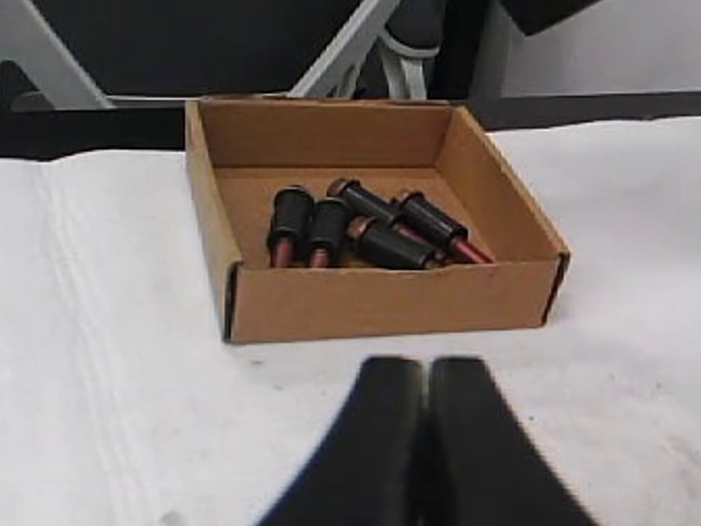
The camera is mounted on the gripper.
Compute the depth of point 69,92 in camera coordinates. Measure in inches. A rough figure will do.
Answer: Around 31 in.
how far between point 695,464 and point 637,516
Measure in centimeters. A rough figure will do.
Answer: About 4 cm apart.
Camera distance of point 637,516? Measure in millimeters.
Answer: It's about 383 mm away.
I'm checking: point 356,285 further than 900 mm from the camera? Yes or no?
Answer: no
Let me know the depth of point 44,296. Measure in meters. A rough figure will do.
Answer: Close to 0.45 m.
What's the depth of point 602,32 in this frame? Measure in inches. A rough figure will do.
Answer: It's roughly 55 in from the lens.
